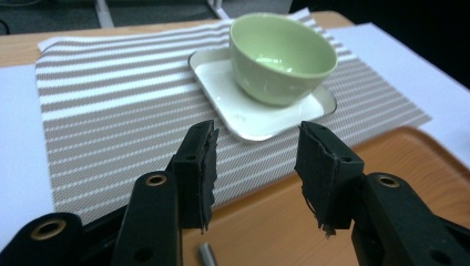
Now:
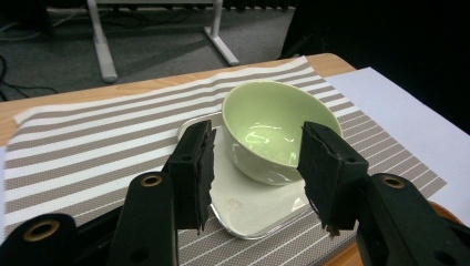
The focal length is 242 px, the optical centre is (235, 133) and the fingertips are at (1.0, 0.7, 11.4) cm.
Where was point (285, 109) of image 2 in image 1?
[287, 43]
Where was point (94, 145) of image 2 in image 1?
[113, 68]
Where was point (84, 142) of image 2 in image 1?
[104, 64]
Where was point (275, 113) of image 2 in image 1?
[278, 47]
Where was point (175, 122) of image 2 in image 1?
[185, 55]
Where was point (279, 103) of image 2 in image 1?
[283, 39]
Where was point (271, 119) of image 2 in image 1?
[273, 53]
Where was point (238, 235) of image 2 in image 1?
[244, 139]
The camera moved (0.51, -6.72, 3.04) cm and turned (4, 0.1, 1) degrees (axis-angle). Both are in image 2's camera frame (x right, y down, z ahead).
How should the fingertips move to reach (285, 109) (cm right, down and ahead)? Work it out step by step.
In image 1: (287, 43)
Lens distortion: small
Corrected for the turn = (287, 43) rotated by (-4, -0.1, -1) degrees = (284, 61)
Disparity in y = 61 - 109 = -48 px
Pixels from centre = 61 - 133 = -72 px
Depth = (focal length × move down - pixels from centre × move ahead) / disparity = (242 × (-6.72) - (-72) × 3.04) / (-48) = (-1626.24 - (-218.88)) / (-48) = -1407.36 / (-48) = 29.3 cm
Right of the camera = (x - centre x) × depth / focal length = (285 - 235) × 29.3 / 242 = 6.1 cm
Down from the camera = (y - centre y) × depth / focal length = (109 - 133) × 29.3 / 242 = -2.9 cm
From the fingertips = (right, down, depth) - fingertips = (6.1, -2.9, 29.3) - (1.0, 0.7, 11.4) = (5.1, -3.6, 17.9) cm
Between the fingers? no
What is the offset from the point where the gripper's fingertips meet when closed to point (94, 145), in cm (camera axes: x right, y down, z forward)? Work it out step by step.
In image 1: (113, 68)
Lens distortion: small
Corrected for the turn = (113, 68) rotated by (-4, -0.1, -1) degrees = (113, 88)
Disparity in y = 88 - 145 = -57 px
Pixels from centre = 88 - 133 = -45 px
Depth = (focal length × move down - pixels from centre × move ahead) / disparity = (242 × (-6.72) - (-45) × 3.04) / (-57) = (-1626.24 - (-136.8)) / (-57) = -1489.44 / (-57) = 26.1 cm
Right of the camera = (x - centre x) × depth / focal length = (94 - 235) × 26.1 / 242 = -15.2 cm
Down from the camera = (y - centre y) × depth / focal length = (145 - 133) × 26.1 / 242 = 1.3 cm
From the fingertips = (right, down, depth) - fingertips = (-15.2, 1.3, 26.1) - (1.0, 0.7, 11.4) = (-16.2, 0.6, 14.7) cm
Between the fingers? no
